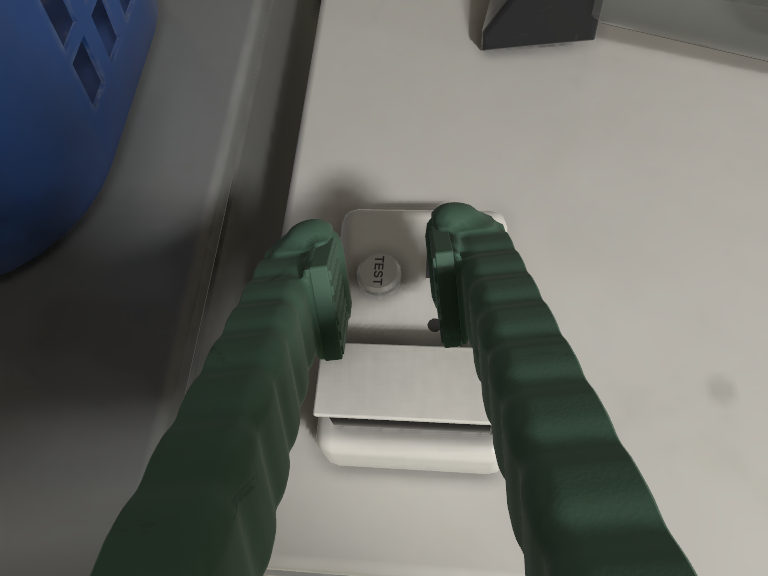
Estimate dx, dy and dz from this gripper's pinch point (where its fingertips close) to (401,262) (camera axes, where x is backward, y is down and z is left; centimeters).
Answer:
(-6.3, -0.5, -0.7)

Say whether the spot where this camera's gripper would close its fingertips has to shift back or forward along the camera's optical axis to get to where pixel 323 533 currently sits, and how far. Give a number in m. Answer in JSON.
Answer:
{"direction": "forward", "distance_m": 0.045}

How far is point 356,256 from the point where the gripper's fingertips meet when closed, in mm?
68

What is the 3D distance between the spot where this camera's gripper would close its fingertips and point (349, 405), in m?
0.054

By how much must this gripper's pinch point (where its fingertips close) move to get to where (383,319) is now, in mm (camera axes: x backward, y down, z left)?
(-51, 20, 2)

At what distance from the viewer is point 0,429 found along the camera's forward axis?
31.5 centimetres

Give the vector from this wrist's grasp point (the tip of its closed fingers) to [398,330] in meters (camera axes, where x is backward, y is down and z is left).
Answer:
(-0.048, 0.025, -0.005)

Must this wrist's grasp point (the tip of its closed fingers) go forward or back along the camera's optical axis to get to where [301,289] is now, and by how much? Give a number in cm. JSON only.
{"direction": "back", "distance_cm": 4.0}

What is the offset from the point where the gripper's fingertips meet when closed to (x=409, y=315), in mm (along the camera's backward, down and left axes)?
(-50, 18, -10)

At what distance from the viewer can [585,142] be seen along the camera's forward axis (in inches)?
14.11

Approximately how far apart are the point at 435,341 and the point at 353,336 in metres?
0.036

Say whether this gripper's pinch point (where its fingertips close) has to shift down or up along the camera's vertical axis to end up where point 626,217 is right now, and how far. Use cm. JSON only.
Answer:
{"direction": "up", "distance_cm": 3.0}

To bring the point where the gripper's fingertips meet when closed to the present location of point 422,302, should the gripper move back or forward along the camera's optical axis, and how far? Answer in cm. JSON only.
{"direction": "forward", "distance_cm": 5.3}

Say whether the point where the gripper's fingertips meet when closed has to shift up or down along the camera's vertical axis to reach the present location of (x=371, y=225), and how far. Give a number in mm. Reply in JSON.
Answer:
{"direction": "up", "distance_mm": 23}

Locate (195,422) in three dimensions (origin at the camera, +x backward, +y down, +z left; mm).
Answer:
(-126, 26, 37)

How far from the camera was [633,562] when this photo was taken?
0.080m

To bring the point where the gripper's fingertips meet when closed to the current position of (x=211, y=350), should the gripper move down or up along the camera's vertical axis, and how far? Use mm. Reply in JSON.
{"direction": "down", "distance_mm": 21}

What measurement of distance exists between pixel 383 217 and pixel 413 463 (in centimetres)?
11.4

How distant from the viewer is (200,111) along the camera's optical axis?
1.299 ft
